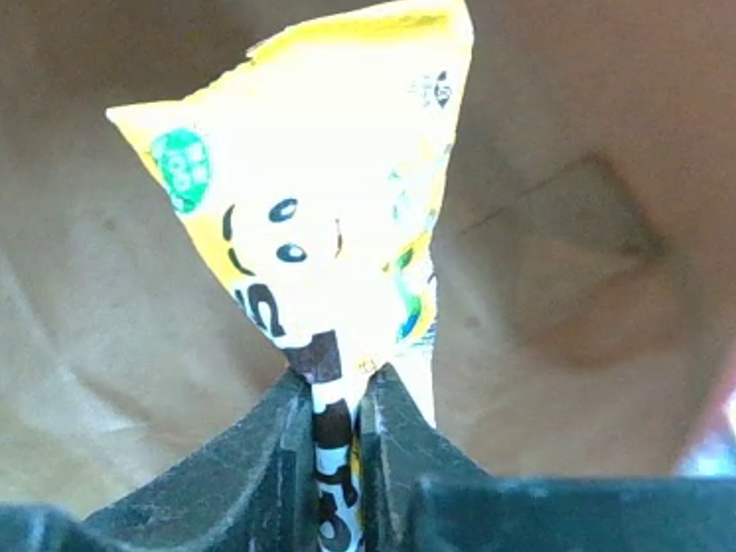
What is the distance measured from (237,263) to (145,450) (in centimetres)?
22.5

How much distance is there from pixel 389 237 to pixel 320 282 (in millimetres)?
14

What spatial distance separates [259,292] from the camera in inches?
5.20

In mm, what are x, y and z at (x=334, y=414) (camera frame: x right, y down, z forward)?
(-6, 23, 131)

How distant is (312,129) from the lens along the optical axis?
0.12 meters

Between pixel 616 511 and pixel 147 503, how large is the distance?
56 millimetres

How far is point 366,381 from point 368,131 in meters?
0.04

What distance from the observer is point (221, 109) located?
0.12 meters

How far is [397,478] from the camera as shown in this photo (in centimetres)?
8.7

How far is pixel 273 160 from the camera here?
124 millimetres

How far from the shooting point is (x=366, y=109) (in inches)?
4.94

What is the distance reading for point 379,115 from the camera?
0.13m

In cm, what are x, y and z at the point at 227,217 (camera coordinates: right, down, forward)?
(-2.3, -1.0, 12.8)

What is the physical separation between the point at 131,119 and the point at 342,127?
1.41 inches

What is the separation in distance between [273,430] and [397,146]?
0.05 m

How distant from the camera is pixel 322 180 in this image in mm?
125

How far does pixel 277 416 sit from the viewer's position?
10.9 centimetres

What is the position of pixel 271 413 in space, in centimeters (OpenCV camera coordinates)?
(-1.4, 2.0, 11.1)
